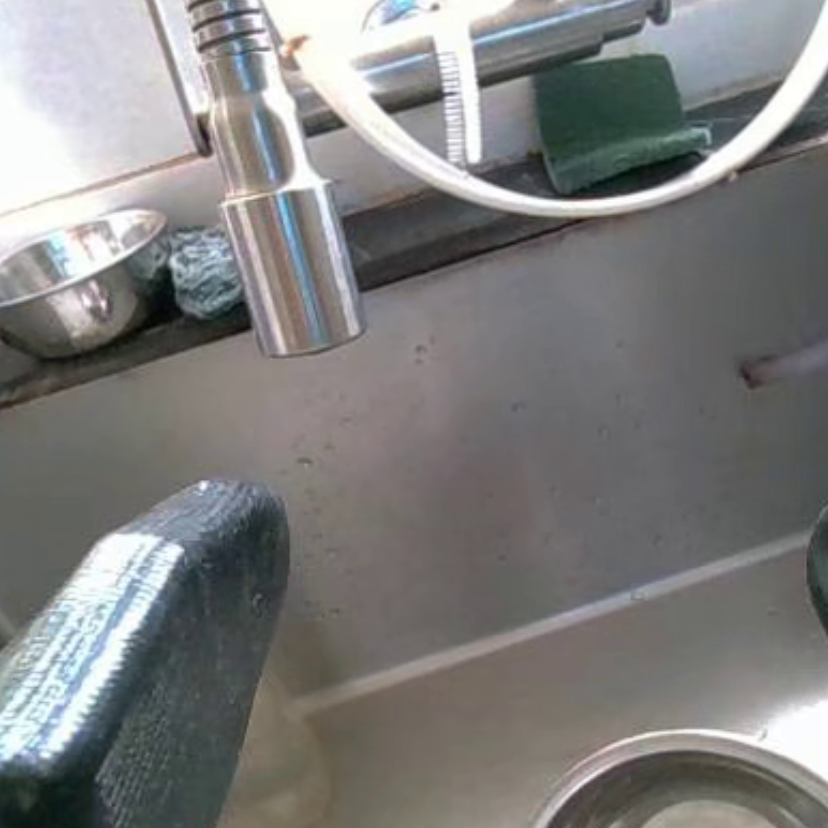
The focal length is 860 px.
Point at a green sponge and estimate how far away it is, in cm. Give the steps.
Position in the image: (616, 119)
Edge pixels: (542, 137), (679, 93)
Size in pixels = sqrt((679 - 542)**2 + (137 - 93)**2) = 144 px
Real size ~ 6.2 cm
Depth = focal length * real size / size in pixels = 860 * 6.2 / 144 = 37.0 cm
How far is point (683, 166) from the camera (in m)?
0.340
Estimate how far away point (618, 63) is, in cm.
35.9
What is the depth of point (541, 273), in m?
0.348
